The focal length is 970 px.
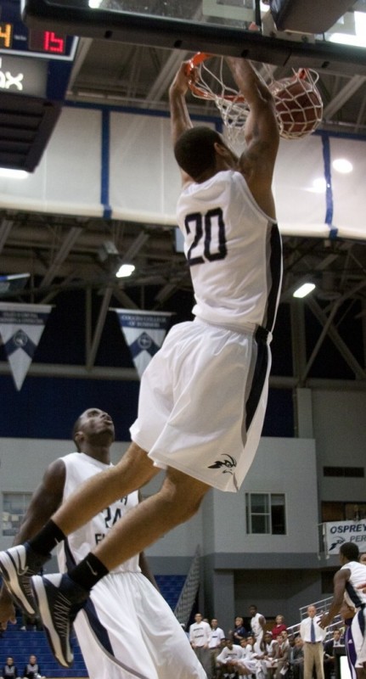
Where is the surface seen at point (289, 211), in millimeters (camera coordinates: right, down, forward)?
(1579, -1886, 14281)

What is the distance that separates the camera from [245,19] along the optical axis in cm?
426

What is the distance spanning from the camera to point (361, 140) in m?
15.4

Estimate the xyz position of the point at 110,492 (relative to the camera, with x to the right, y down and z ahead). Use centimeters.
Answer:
(-29, 62, 389)

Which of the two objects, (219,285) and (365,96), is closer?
(219,285)

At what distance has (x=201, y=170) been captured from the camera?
4074mm

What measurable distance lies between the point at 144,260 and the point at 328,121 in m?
7.75

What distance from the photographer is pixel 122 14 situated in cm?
407

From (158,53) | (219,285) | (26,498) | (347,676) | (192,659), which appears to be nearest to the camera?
(219,285)

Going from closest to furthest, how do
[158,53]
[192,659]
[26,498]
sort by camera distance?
[192,659] → [158,53] → [26,498]

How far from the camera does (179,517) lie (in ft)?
11.6

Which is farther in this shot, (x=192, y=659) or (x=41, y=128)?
(x=41, y=128)

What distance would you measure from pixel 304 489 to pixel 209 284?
77.0 ft

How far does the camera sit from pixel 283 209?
14.2 m

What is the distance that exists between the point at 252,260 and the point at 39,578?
1.49m

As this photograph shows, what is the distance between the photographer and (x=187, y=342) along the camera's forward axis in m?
3.78

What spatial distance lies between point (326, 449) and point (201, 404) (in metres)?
24.8

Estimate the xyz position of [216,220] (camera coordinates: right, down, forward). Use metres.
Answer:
(0.14, -0.49, 3.96)

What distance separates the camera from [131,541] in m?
3.49

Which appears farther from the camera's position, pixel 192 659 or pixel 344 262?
pixel 344 262

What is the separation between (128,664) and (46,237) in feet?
65.2

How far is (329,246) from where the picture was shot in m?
24.1

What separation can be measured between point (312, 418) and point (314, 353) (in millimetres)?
1899
